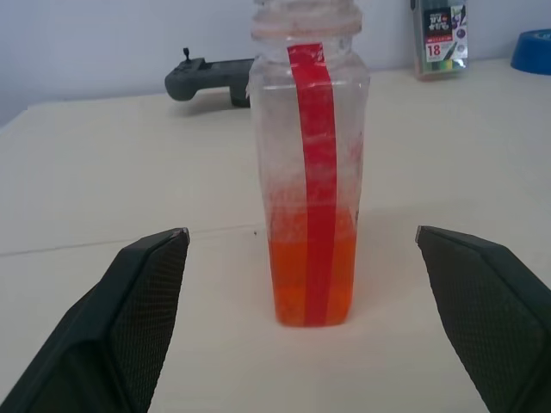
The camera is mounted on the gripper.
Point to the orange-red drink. 293,275
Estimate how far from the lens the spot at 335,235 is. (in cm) 15.7
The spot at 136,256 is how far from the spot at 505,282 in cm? 7.6
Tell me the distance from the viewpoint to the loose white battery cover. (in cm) can't see any loose white battery cover
